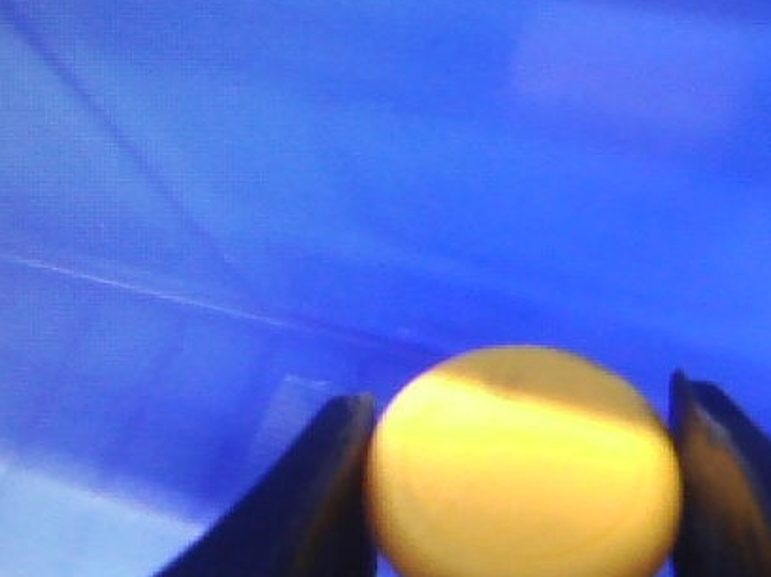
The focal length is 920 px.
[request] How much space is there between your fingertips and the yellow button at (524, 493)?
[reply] about 1.5 cm
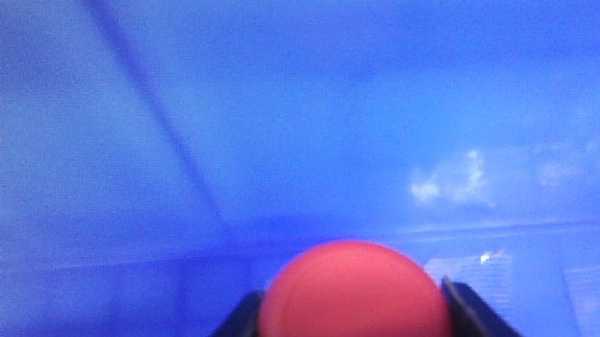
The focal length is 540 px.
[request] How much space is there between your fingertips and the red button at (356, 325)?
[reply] about 2.5 cm
